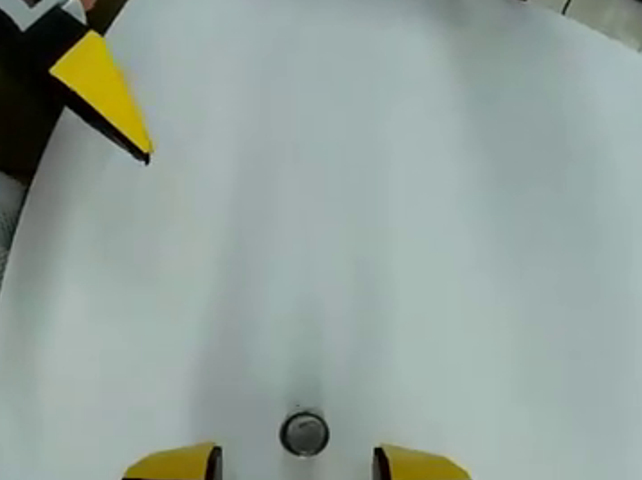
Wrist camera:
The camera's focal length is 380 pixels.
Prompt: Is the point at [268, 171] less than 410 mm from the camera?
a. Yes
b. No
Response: a. Yes

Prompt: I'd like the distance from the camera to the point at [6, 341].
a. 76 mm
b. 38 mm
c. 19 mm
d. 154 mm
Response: d. 154 mm

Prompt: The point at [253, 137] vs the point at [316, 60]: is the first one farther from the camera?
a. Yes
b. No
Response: b. No

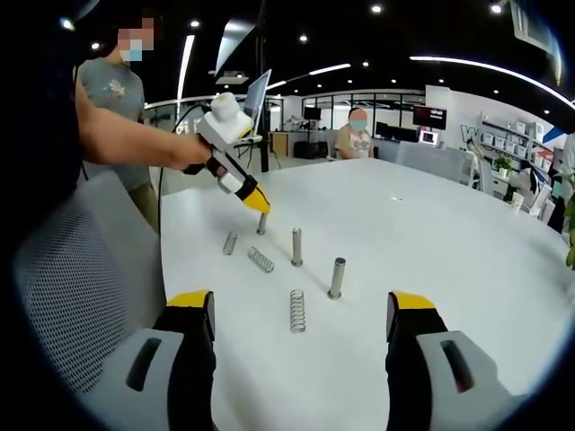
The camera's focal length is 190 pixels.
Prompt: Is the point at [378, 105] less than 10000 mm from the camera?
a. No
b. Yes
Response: b. Yes

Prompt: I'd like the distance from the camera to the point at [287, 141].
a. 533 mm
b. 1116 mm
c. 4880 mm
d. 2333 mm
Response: c. 4880 mm

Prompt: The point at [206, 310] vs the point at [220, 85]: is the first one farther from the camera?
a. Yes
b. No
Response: b. No

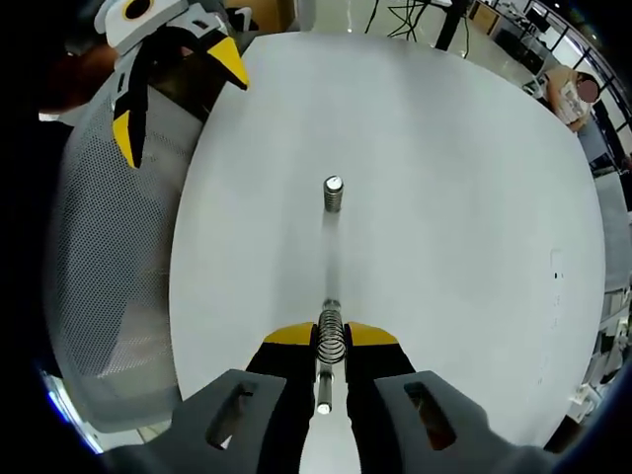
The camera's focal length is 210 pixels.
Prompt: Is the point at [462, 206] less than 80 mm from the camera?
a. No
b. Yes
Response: a. No

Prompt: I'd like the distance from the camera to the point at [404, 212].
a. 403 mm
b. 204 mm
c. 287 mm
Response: b. 204 mm

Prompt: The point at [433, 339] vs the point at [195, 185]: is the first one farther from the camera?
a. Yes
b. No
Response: b. No

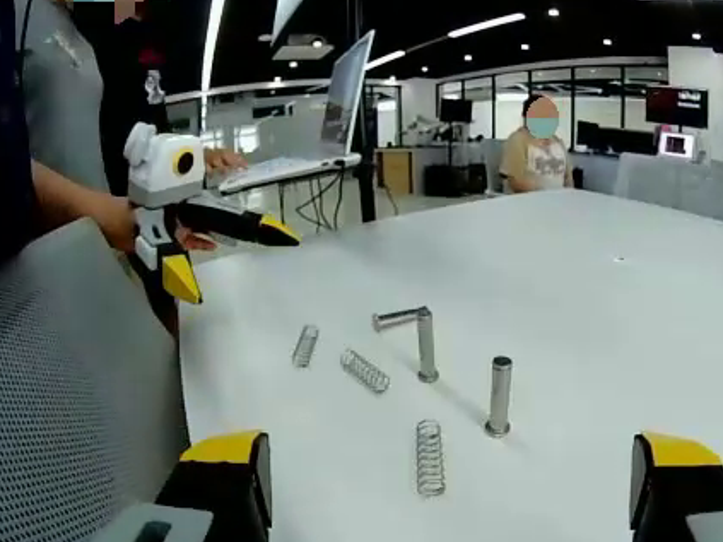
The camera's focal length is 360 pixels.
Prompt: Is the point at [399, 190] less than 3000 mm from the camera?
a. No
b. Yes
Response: a. No

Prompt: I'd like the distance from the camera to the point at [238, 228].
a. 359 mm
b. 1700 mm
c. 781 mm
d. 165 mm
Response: a. 359 mm

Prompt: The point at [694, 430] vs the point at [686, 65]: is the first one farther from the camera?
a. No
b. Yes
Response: a. No

